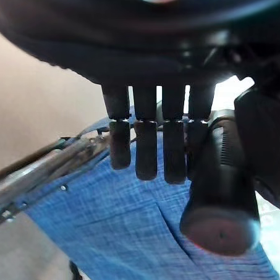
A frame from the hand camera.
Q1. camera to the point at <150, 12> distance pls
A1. approximately 1.8 in

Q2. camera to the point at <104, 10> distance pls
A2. approximately 1.9 in

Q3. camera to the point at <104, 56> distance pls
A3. approximately 2.5 in

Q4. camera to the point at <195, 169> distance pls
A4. approximately 3.7 in

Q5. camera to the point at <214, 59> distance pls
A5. approximately 2.4 in

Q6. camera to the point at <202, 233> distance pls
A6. approximately 2.6 in

